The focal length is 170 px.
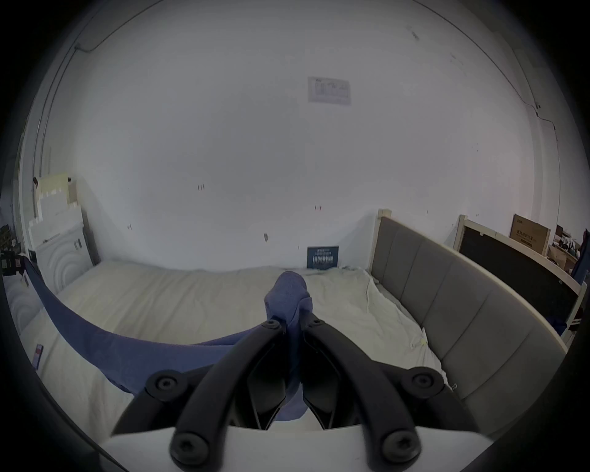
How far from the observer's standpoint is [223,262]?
0.954 m

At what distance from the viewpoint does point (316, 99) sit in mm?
699

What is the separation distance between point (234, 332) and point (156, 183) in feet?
2.990

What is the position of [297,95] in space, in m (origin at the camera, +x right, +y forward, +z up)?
(0.011, 0.688, 0.702)

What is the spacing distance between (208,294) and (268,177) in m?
0.622

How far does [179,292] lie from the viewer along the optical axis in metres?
0.687

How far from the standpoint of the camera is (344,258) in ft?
3.252

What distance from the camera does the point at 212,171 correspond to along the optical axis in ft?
2.590

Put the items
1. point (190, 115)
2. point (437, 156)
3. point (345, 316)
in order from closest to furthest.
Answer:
point (345, 316)
point (190, 115)
point (437, 156)

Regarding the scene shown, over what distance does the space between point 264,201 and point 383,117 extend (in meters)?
0.808

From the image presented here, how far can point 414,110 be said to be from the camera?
0.709 metres

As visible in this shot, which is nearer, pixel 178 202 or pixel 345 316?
pixel 345 316

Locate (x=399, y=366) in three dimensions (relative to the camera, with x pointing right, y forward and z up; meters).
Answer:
(0.291, 0.341, -0.362)

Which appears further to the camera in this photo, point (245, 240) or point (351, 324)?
point (245, 240)

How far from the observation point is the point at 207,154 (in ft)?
2.485

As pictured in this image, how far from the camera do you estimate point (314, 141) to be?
2.544ft

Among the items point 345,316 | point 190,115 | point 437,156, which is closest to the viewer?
point 345,316

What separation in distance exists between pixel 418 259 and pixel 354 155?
1.949 feet

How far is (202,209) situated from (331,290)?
0.771 meters

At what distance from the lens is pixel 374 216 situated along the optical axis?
918 mm

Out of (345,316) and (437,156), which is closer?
(345,316)

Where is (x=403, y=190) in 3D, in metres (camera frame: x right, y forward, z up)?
(0.637, 0.878, 0.268)

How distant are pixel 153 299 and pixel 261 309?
0.527m
